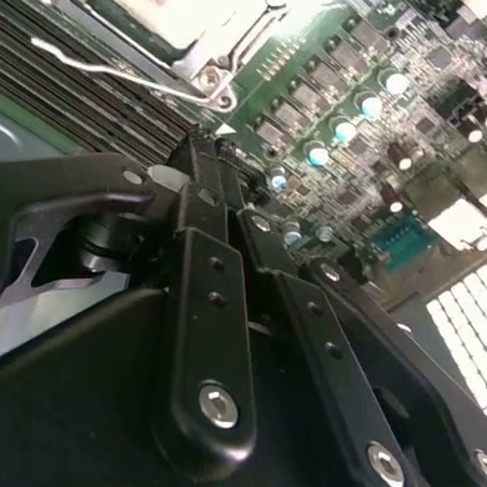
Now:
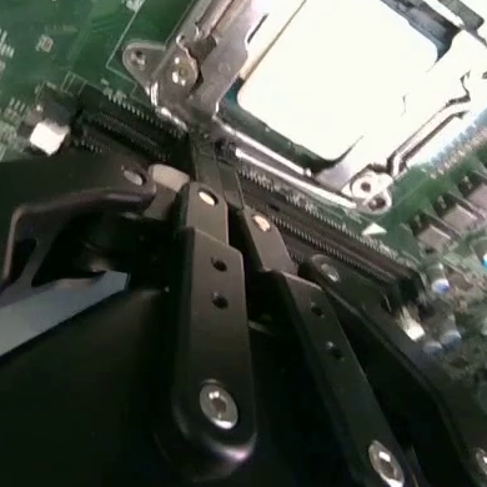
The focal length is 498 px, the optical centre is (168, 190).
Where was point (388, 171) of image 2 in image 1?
[229, 68]
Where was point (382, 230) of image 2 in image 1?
[232, 130]
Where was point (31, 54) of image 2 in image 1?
out of view
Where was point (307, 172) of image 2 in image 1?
[165, 65]
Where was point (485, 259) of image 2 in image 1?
[311, 155]
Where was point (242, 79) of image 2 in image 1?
out of view
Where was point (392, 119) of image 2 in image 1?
[226, 15]
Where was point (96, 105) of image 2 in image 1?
out of view
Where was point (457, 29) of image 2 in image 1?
out of view
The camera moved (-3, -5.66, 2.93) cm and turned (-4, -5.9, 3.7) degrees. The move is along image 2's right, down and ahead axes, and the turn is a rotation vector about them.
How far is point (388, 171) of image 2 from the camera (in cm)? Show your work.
Match in image 1: (229, 68)
Lens distortion: small
Corrected for the turn = (229, 68) rotated by (4, 5.9, -3.7) degrees = (274, 22)
Disparity in y = 22 - 171 = -149 px
Pixels from centre = 22 - 190 = -168 px
Depth = (focal length * move down - pixels from centre * move ahead) / disparity = (498 * (-5.66) - (-168) * 2.93) / (-149) = (-2818.68 - (-492.24)) / (-149) = -2326.44 / (-149) = 15.6 cm
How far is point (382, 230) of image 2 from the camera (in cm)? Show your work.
Match in image 1: (232, 130)
Lens distortion: small
Corrected for the turn = (232, 130) rotated by (4, 5.9, -3.7) degrees = (281, 87)
Disparity in y = 87 - 230 = -143 px
Pixels from centre = 87 - 190 = -103 px
Depth = (focal length * move down - pixels from centre * move ahead) / disparity = (498 * (-5.66) - (-103) * 2.93) / (-143) = (-2818.68 - (-301.79)) / (-143) = -2516.89 / (-143) = 17.6 cm
